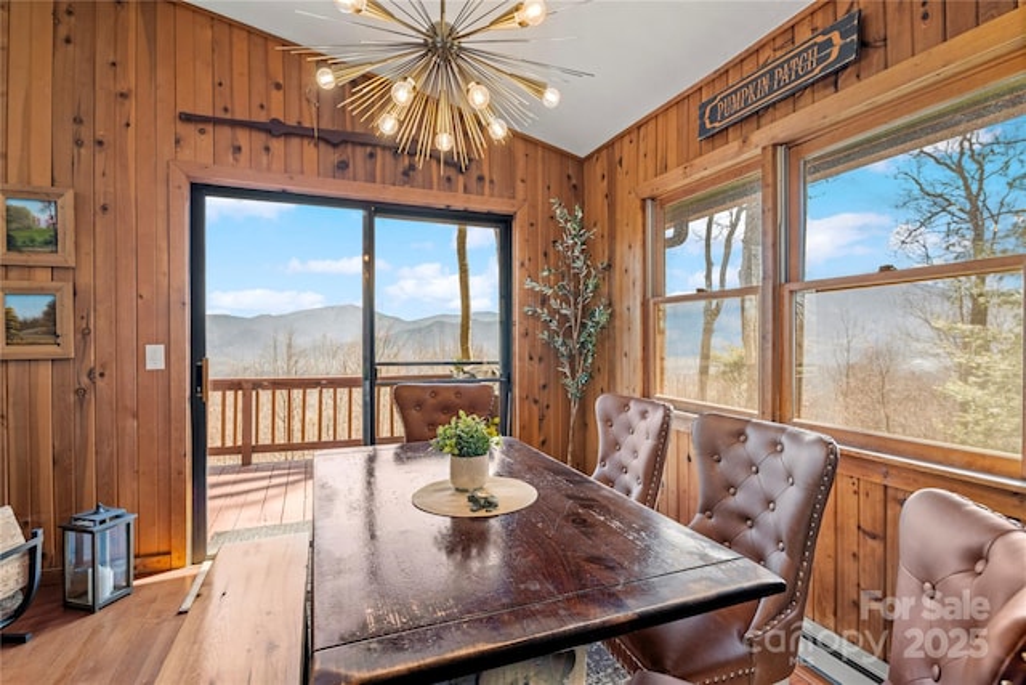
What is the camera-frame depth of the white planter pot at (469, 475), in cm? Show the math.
Edges: (449, 474), (488, 474)
Actual span parallel to the image plane ~ 13.3 cm
Span in the image = 488 - 449 = 39 px
Focal length ~ 470 px
Distance from the camera = focal length * actual span / span in the image = 470 * 13.3 / 39 = 160.3 cm
